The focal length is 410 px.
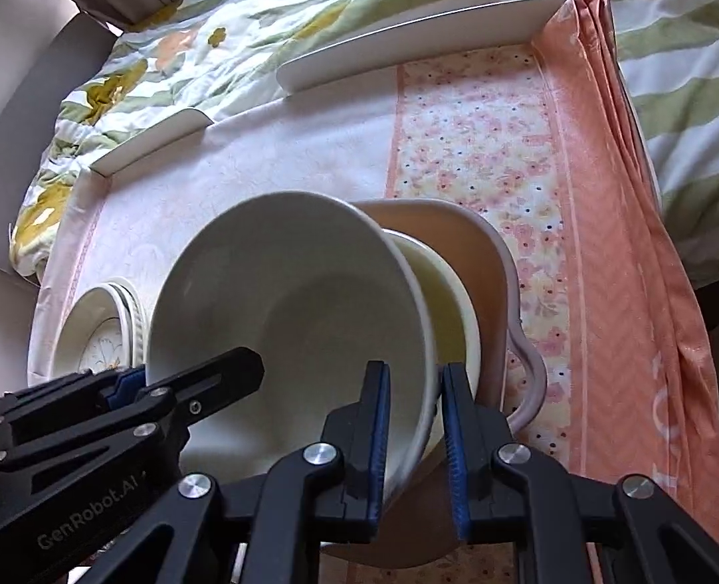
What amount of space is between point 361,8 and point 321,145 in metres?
0.421

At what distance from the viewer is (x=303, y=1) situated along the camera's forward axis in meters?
0.804

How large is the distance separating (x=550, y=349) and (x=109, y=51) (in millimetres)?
1859

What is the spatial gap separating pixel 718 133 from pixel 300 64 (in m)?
0.448

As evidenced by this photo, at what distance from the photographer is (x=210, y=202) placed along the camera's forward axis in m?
0.344

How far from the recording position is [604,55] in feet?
0.540

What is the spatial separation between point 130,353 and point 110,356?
0.077m

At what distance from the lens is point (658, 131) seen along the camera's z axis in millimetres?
338

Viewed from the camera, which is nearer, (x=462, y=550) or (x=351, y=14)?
(x=462, y=550)

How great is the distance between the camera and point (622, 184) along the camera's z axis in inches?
6.04

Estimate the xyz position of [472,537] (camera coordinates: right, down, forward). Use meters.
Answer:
(0.020, 0.047, 0.065)

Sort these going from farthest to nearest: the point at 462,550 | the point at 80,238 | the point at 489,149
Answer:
the point at 80,238, the point at 489,149, the point at 462,550

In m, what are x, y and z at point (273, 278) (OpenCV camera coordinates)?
(-0.035, -0.005, 0.164)

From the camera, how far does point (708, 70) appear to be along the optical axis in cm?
31.0

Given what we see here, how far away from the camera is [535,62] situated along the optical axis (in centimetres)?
23.7

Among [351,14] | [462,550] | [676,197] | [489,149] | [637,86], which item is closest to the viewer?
[462,550]

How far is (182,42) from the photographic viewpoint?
1030 millimetres

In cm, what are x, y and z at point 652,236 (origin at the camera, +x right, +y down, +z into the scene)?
(12.1, -2.2, 13.7)

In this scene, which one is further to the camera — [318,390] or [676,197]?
[676,197]

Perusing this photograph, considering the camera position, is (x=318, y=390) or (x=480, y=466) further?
(x=318, y=390)

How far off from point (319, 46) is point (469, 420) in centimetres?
66.4

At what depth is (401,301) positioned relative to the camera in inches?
5.48

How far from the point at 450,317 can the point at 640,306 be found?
10.8 centimetres
